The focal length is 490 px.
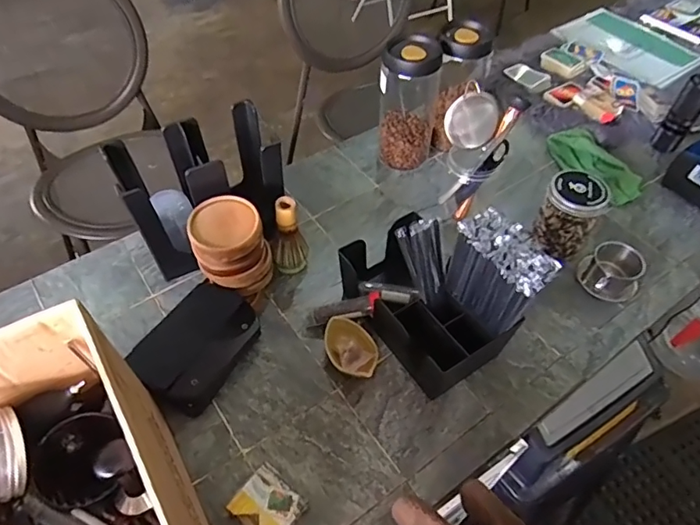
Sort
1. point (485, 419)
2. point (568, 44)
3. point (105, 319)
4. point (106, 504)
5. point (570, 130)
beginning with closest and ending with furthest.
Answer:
point (106, 504)
point (485, 419)
point (105, 319)
point (570, 130)
point (568, 44)

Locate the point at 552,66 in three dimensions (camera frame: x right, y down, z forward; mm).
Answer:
(487, -470, 1185)

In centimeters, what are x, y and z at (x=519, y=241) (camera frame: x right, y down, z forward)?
(20.1, -2.4, 58.3)

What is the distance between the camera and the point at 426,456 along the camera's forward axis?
64.3cm

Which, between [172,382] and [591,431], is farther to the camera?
[591,431]

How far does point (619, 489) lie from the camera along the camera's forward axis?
153.8 cm

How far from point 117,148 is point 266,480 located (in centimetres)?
51.6

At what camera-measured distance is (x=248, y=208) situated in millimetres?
696

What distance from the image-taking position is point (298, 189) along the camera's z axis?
0.964 m

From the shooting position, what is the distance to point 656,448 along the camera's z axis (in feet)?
5.309

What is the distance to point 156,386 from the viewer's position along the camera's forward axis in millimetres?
644

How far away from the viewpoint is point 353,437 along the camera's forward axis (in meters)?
0.656

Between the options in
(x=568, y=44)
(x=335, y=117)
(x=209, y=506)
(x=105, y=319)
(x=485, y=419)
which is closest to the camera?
(x=209, y=506)

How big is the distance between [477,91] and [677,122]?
1.631ft

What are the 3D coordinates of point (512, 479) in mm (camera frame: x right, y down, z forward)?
(330, 440, 1000)

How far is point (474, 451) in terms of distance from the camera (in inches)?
25.62

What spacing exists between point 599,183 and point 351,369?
19.35 inches

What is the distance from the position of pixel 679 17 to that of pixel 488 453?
1386mm

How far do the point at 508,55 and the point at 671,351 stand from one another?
1.269 m

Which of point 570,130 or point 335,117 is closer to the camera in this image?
point 570,130

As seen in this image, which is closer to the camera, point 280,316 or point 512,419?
point 512,419

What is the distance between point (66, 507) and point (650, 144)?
3.941 feet

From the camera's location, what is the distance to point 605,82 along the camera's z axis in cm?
112.2
